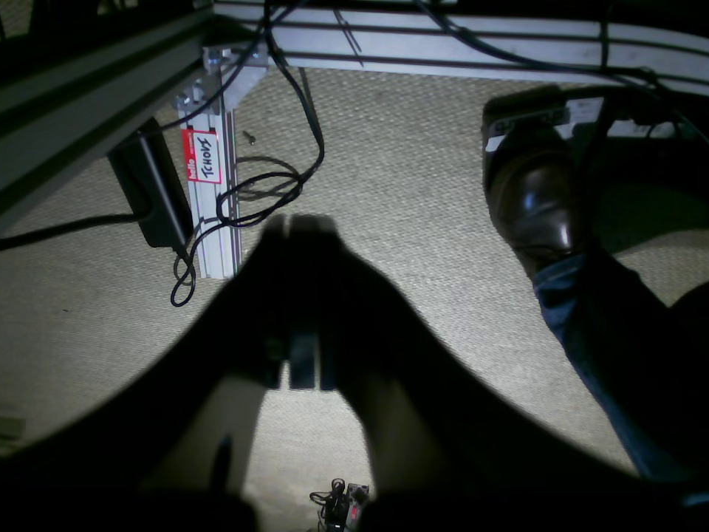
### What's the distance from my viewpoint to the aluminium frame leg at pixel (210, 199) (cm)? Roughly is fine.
64 centimeters

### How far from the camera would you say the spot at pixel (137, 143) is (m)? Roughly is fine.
0.58 meters

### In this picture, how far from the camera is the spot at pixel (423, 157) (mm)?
644 millimeters

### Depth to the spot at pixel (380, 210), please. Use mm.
703 millimeters

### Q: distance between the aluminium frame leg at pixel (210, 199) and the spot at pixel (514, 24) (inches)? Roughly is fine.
19 inches

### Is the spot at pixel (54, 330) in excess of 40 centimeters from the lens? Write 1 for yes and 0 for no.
1

